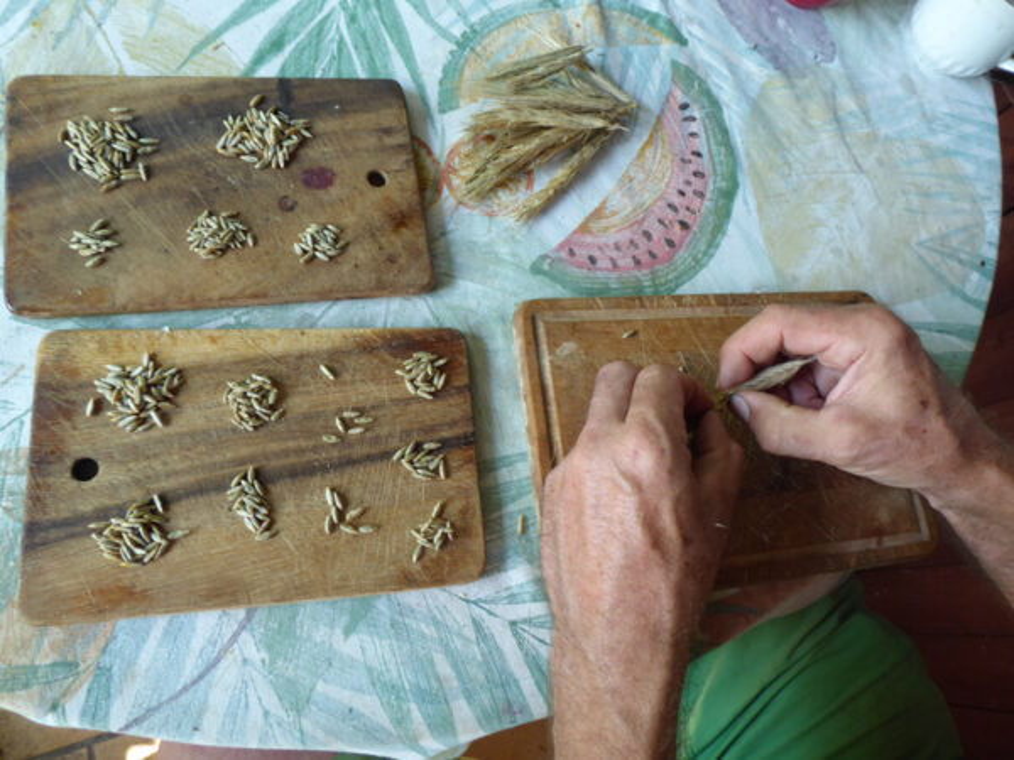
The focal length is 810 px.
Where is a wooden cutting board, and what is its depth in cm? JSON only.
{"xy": [225, 451], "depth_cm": 40.9}
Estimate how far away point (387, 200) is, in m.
0.460
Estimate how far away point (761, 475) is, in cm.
44.5
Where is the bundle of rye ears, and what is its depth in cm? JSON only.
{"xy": [541, 124], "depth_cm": 48.6}
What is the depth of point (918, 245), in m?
0.536
